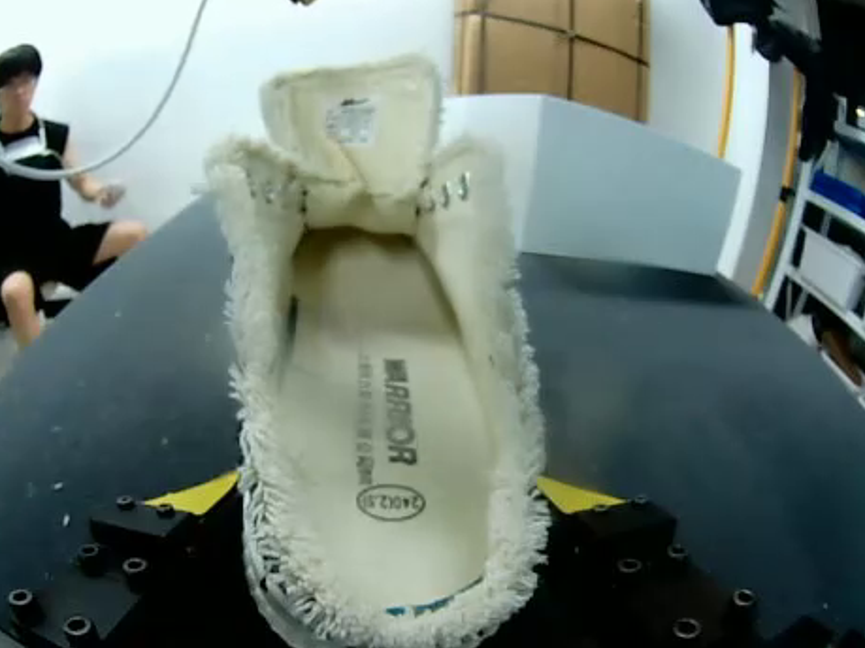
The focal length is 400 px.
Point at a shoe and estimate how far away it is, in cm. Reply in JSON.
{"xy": [383, 373], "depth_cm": 13.7}
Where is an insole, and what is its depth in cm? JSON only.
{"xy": [383, 432], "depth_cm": 11.9}
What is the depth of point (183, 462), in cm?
12.7
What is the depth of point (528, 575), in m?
0.072
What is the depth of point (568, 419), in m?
0.159
